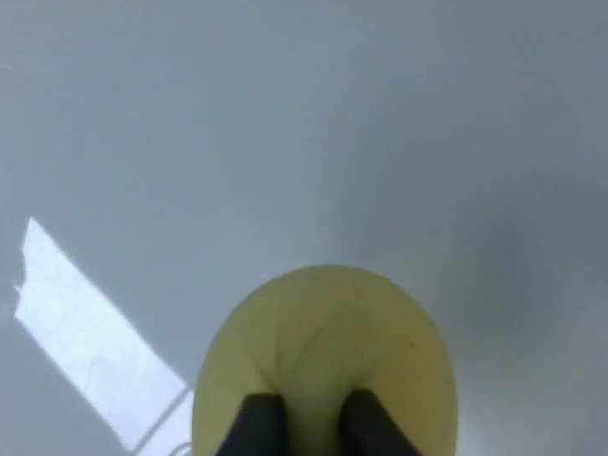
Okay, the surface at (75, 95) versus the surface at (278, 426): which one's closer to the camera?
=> Depth-wise, of the surface at (75, 95) and the surface at (278, 426), the nearer is the surface at (278, 426).
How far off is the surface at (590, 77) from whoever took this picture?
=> The depth of the surface at (590, 77) is 0.166 m.
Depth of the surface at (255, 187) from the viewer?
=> The camera sees the surface at (255, 187) at a depth of 0.193 m.
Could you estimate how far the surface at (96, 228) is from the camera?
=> Seen from the camera, the surface at (96, 228) lies at a depth of 0.208 m.
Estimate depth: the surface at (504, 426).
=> In this image, the depth of the surface at (504, 426) is roughly 0.171 m.
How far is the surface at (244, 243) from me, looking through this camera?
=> Judging by eye, the surface at (244, 243) is 0.194 m from the camera.
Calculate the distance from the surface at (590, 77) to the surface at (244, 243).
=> The 3D distance between the surface at (590, 77) and the surface at (244, 243) comes to 0.088 m.
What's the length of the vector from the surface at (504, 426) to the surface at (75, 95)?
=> The vector from the surface at (504, 426) to the surface at (75, 95) has a length of 0.141 m.
